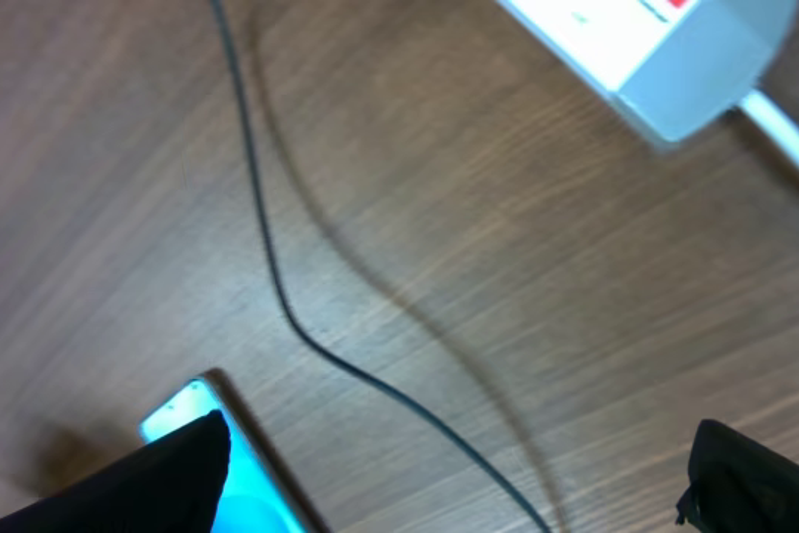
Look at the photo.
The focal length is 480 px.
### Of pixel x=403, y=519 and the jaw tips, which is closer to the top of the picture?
The jaw tips.

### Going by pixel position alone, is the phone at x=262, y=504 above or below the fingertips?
Below.

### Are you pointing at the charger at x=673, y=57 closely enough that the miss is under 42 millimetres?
No.

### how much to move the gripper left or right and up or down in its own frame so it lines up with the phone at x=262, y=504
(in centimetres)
Left: 11.2 centimetres, down: 16.2 centimetres.

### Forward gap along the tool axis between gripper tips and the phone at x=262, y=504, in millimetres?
Approx. 115 millimetres.

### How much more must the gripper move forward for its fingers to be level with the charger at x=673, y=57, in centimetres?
Approx. 10.8 centimetres.

